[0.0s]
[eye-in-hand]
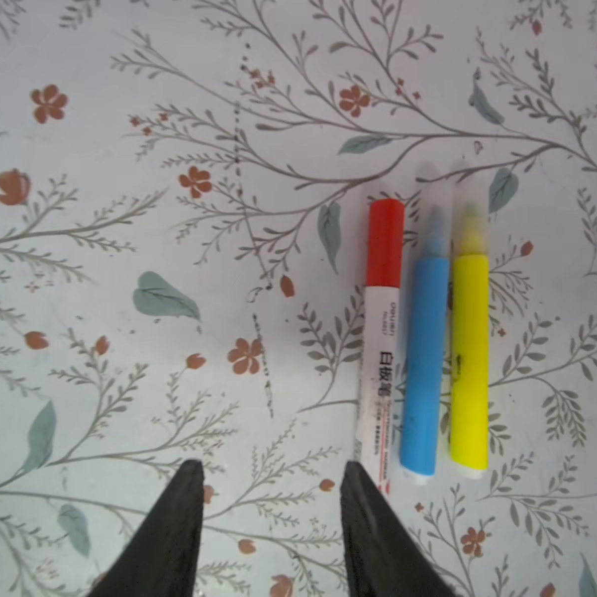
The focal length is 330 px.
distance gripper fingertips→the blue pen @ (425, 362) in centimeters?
9.6
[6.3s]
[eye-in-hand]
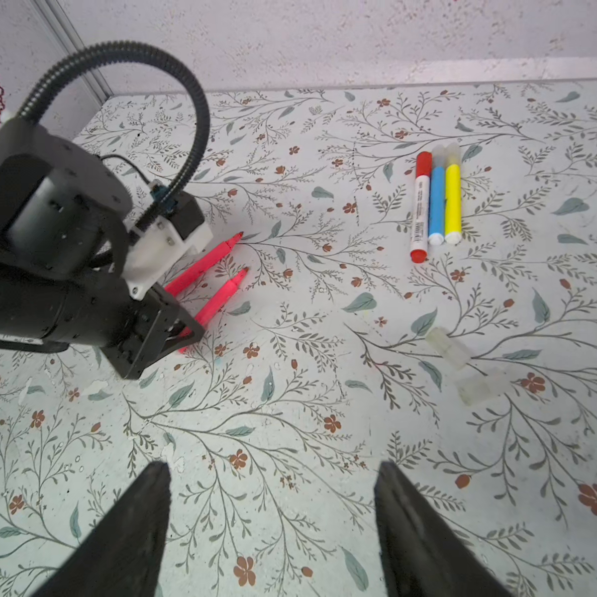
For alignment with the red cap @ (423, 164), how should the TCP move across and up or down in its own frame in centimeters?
18.3 to the right and 3.4 up
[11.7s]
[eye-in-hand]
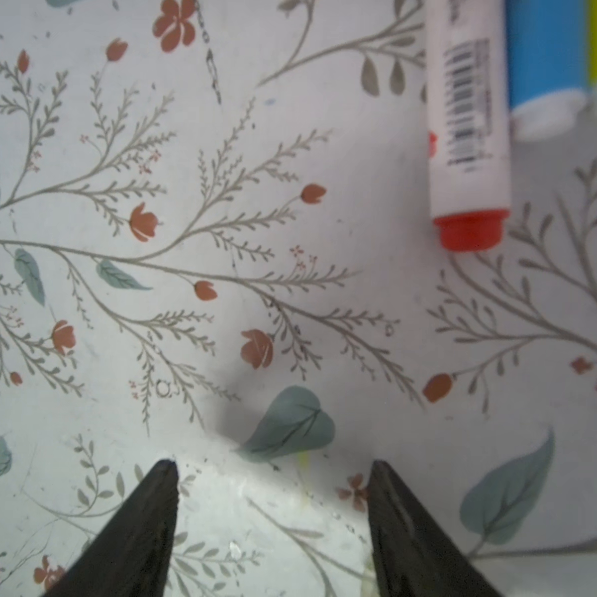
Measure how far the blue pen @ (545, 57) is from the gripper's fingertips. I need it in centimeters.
11.5
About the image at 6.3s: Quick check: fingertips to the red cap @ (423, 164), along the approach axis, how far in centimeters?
34.9
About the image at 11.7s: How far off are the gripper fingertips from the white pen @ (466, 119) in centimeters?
9.8
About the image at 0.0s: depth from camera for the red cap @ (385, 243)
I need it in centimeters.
15.3
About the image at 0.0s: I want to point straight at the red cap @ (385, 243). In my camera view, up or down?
up
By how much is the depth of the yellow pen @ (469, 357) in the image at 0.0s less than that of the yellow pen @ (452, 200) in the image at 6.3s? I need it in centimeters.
20.0
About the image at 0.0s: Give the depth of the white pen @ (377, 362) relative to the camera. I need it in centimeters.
15.5
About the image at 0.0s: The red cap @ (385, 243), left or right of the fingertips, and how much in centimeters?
5.4 to the right
